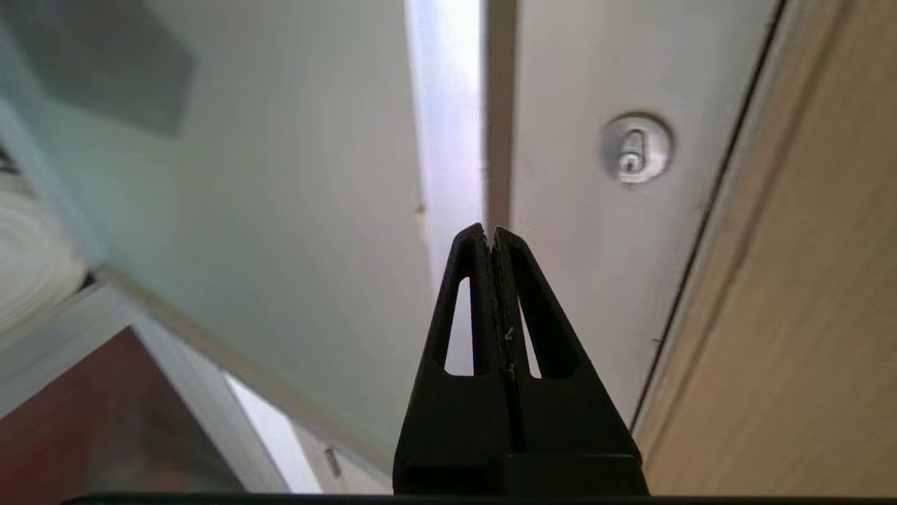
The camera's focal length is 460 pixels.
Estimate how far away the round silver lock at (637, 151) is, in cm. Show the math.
Physical size ≈ 5.0 cm
Edges: (637, 113), (637, 184)
Apparent size = 184 - 113 = 71 px
Distance = focal length · physical size / apparent size = 460 · 5.0 / 71 = 32.4 cm
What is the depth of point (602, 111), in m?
0.319
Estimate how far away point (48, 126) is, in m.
0.470
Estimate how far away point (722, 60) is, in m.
0.272
